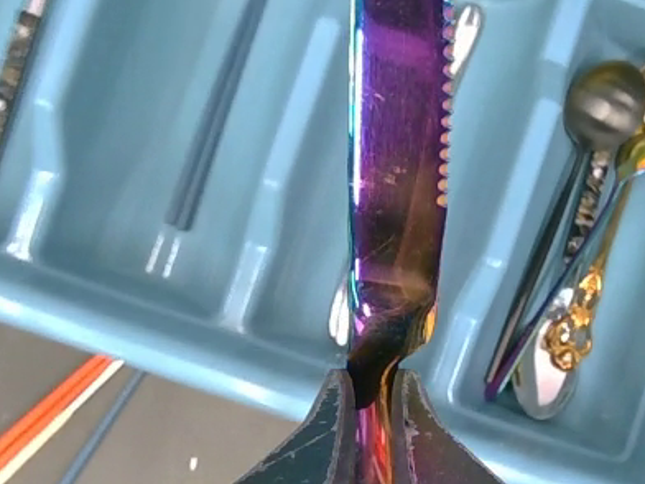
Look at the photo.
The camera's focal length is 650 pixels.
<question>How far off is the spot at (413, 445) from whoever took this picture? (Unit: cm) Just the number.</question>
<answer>9.4</answer>
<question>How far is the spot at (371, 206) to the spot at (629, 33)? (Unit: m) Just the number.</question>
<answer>0.325</answer>
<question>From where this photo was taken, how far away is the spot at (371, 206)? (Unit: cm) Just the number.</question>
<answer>12.4</answer>
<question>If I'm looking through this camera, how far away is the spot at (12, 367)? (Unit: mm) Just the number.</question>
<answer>414</answer>
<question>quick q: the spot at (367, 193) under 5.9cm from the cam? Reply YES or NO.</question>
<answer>NO.</answer>
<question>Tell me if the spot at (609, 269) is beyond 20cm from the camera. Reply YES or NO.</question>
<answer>YES.</answer>
